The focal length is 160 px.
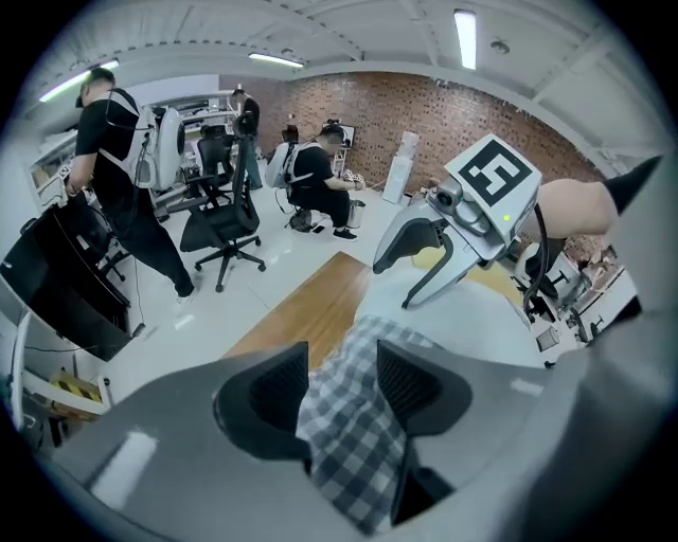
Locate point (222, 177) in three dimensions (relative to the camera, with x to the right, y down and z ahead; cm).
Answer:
(-166.3, -120.3, 175.5)

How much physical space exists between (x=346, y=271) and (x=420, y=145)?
308.5 cm

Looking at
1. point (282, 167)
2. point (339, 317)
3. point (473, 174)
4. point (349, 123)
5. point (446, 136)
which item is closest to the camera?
point (473, 174)

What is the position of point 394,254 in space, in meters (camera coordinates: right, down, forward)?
(0.070, -0.014, 0.218)

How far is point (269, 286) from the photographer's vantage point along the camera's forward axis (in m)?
1.106

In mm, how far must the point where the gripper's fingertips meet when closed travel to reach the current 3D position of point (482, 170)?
201

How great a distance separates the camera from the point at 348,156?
9.795 feet

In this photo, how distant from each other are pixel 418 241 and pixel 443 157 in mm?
3063

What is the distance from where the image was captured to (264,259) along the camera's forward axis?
127.0 cm

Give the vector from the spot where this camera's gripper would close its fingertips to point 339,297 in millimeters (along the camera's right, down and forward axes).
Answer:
(-18, 22, 249)

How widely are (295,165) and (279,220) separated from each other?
28.39 inches

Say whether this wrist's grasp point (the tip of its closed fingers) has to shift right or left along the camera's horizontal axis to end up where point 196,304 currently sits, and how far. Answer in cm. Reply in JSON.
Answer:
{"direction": "left", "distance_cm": 103.2}

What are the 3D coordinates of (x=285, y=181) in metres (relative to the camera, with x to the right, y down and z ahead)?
(-0.486, -0.691, 1.212)

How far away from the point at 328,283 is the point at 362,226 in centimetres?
161.9

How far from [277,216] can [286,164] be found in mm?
737

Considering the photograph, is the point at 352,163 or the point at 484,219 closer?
the point at 484,219

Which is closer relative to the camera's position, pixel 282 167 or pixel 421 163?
pixel 282 167

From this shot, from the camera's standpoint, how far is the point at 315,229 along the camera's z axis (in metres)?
1.683

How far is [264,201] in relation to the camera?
1.972 meters

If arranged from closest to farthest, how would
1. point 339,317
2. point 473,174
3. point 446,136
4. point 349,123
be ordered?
point 473,174 < point 339,317 < point 446,136 < point 349,123

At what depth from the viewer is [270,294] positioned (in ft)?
3.483

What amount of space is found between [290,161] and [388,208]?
5.696 ft

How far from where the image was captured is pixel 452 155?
6.793 feet

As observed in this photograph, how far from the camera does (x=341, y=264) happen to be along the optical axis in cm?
43.3

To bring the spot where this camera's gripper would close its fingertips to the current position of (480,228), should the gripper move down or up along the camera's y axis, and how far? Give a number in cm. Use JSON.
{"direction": "up", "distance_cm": 9.1}

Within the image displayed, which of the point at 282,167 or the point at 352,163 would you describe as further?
the point at 352,163

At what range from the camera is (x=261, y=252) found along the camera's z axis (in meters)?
1.325
